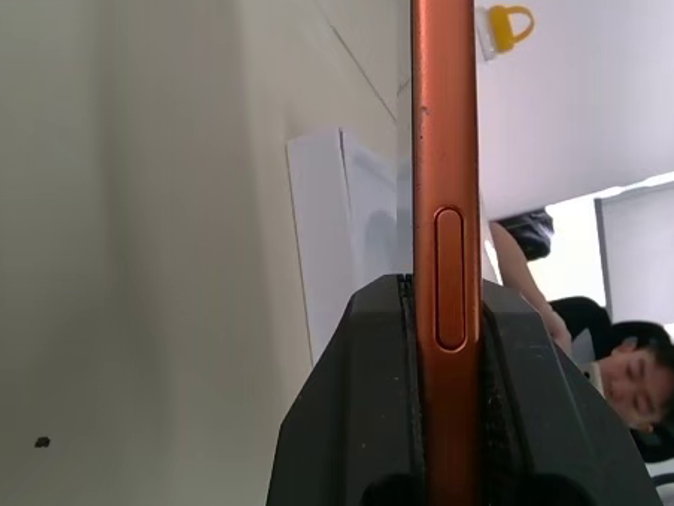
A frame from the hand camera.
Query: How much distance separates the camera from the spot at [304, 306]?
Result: 210 mm
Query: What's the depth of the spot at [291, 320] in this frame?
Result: 198 mm
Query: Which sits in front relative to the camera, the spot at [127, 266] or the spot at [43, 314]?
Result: The spot at [43, 314]
